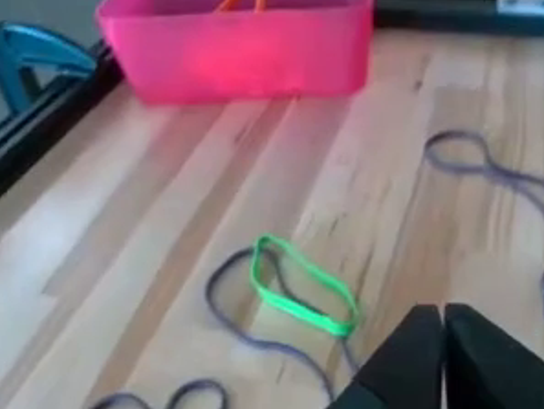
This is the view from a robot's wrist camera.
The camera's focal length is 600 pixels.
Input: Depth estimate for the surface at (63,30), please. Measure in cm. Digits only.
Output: 284.2
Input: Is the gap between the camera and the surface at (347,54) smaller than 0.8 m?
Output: Yes.
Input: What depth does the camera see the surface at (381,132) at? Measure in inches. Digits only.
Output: 15.4
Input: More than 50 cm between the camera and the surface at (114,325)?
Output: No.
